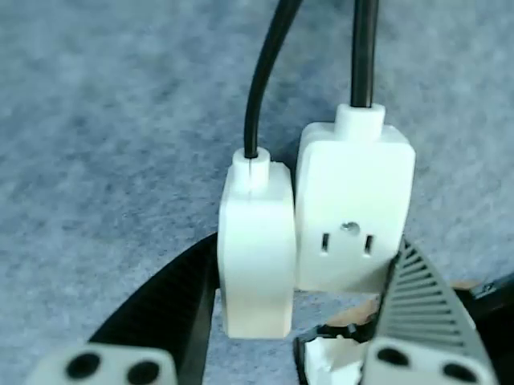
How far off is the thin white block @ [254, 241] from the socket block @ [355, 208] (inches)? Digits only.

1.1

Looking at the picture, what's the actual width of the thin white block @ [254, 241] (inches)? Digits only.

0.8

